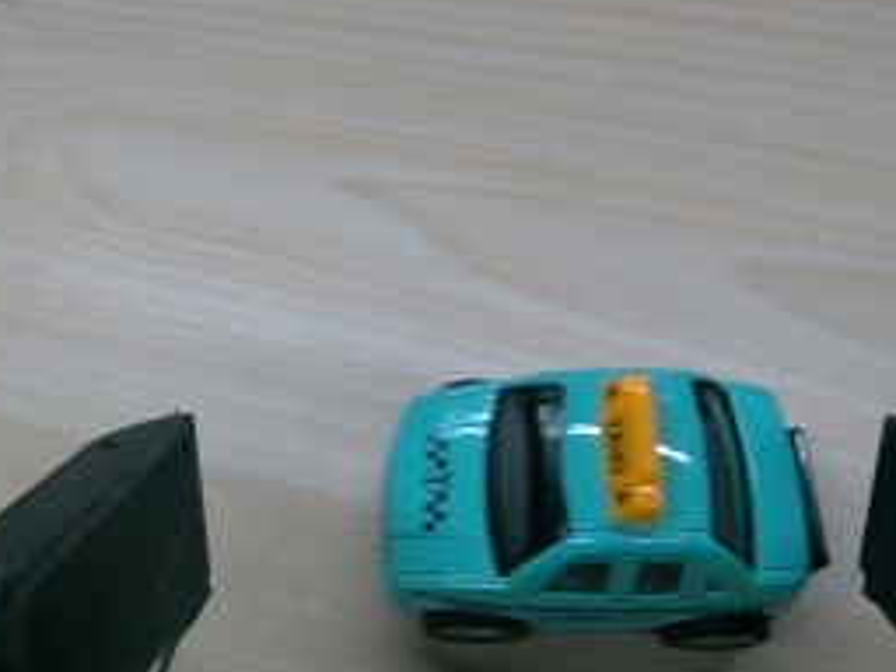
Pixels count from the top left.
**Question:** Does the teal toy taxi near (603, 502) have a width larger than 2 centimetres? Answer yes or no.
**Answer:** Yes

